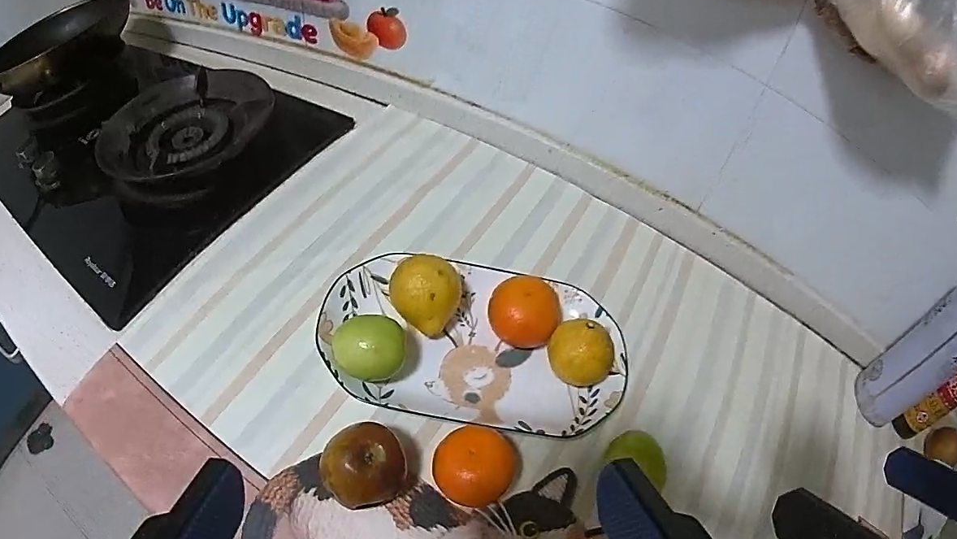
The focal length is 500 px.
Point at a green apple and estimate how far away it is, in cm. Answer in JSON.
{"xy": [370, 347], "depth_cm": 38.4}
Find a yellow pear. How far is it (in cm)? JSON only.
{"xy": [425, 294], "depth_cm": 40.8}
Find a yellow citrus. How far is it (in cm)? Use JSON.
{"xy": [579, 351], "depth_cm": 39.1}
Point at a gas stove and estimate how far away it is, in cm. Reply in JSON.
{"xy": [155, 171], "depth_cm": 52.9}
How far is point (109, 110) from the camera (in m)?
0.647
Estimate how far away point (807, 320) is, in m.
0.481
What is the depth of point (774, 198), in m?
0.427
